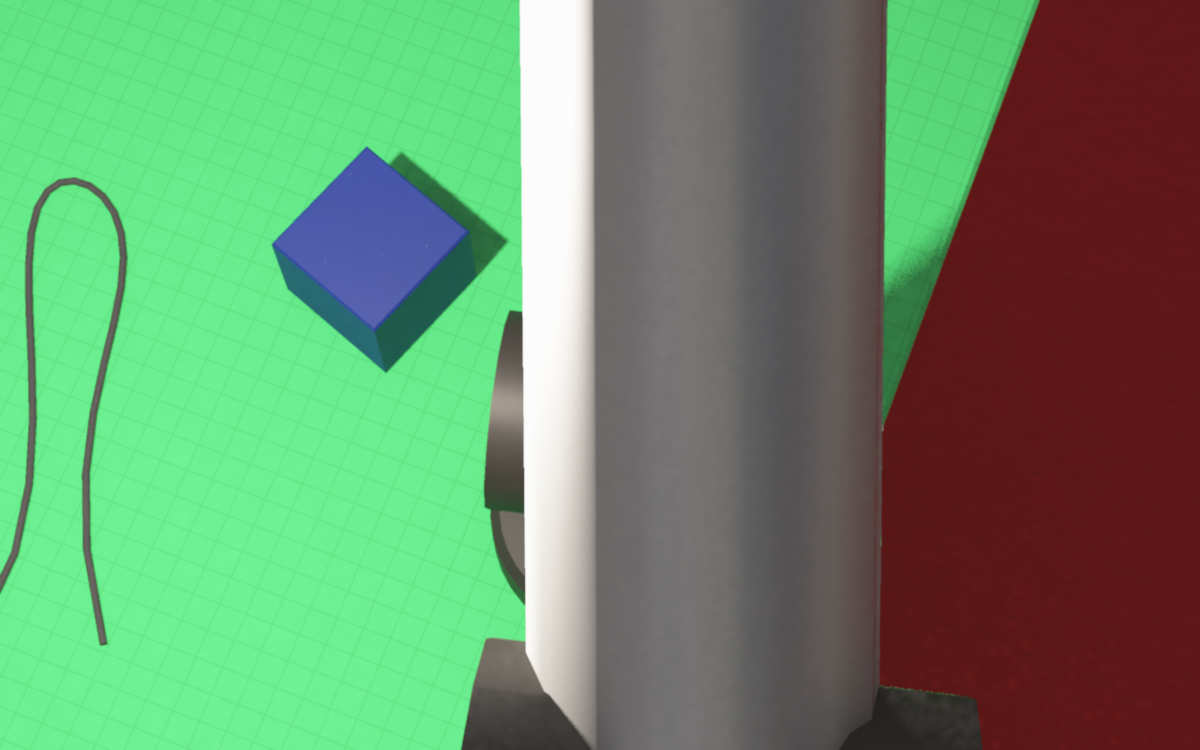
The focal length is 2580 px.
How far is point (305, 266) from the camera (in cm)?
103.1
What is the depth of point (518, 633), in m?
1.04
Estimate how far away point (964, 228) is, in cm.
208.3
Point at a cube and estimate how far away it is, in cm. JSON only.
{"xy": [376, 259], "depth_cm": 103.2}
